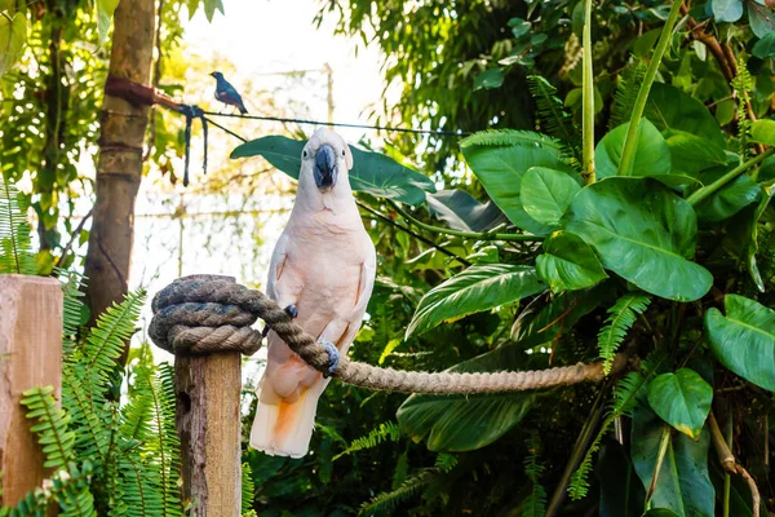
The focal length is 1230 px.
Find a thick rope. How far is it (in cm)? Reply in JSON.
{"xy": [242, 306], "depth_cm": 155.0}
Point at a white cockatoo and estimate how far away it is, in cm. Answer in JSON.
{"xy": [313, 291], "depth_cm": 185.7}
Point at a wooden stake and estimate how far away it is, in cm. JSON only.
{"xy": [209, 432], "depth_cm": 152.5}
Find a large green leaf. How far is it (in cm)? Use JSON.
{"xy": [361, 173], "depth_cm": 230.8}
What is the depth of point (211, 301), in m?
1.541
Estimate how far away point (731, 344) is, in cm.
197.2
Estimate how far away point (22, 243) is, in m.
1.440
